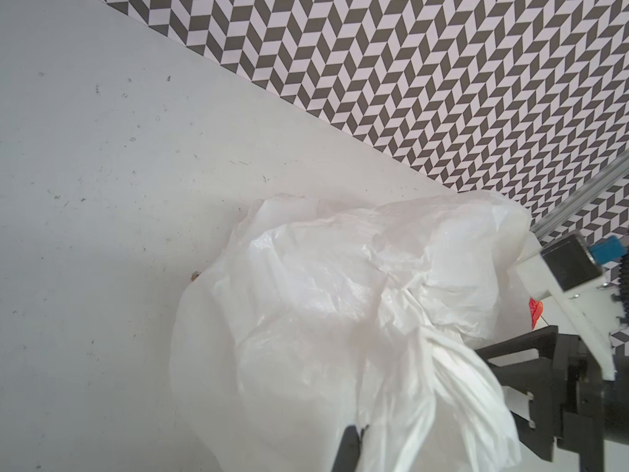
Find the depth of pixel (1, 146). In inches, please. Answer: 10.7 inches
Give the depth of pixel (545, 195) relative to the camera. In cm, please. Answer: 72.9 centimeters
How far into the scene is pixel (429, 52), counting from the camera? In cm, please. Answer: 52.8 centimeters
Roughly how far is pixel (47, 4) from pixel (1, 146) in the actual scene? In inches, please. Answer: 9.4 inches
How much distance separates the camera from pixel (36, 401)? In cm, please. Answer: 18.2 centimeters
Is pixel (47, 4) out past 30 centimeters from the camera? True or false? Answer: True
